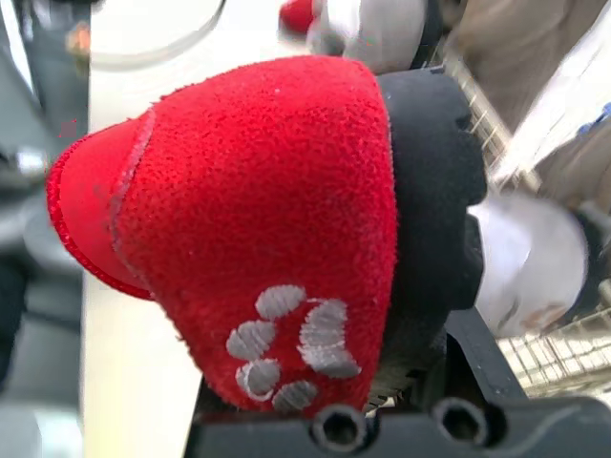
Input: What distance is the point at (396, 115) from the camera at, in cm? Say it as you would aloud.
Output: Seven centimetres
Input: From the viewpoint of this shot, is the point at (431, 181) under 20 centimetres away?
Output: Yes
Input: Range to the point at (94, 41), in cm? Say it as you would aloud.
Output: Forty-eight centimetres
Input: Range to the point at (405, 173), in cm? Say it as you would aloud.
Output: Six centimetres
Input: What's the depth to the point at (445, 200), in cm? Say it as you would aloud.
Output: Six centimetres
